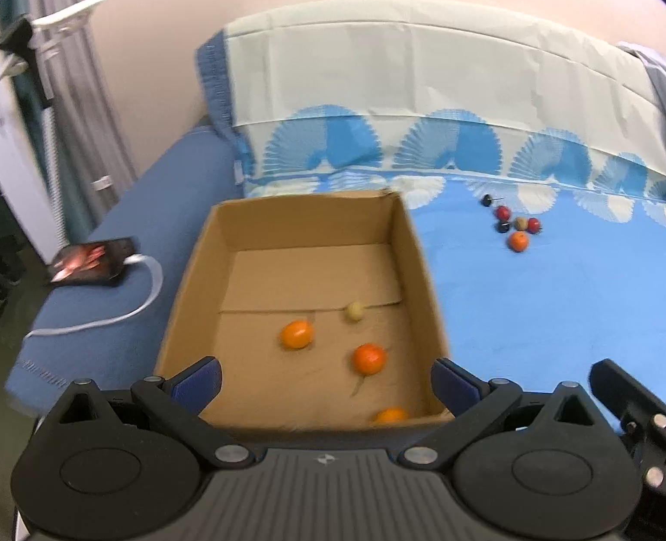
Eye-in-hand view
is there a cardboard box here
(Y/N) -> Y
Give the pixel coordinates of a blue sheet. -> (532, 322)
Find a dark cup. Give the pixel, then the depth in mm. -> There isn't a dark cup in this view.
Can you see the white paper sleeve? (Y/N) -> N
